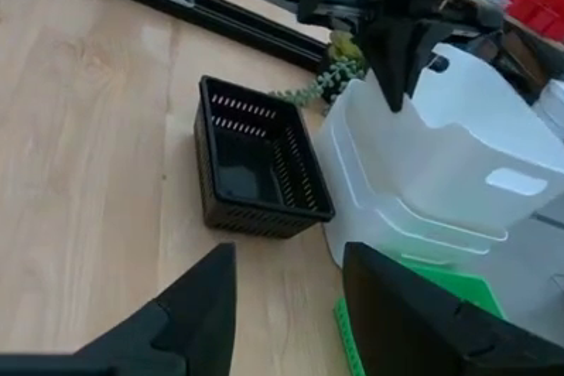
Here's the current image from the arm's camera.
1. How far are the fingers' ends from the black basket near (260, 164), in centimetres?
36.8 centimetres
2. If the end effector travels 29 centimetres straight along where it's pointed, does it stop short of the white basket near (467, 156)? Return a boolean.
false
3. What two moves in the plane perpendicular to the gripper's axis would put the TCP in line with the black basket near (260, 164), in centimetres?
0.6 centimetres right, 9.4 centimetres down
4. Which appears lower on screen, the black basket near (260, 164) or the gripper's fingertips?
the gripper's fingertips
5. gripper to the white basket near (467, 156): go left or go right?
right
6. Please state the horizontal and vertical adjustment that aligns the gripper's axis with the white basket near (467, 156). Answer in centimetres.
15.4 centimetres right, 4.5 centimetres down
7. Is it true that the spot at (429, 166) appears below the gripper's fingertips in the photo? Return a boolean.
false
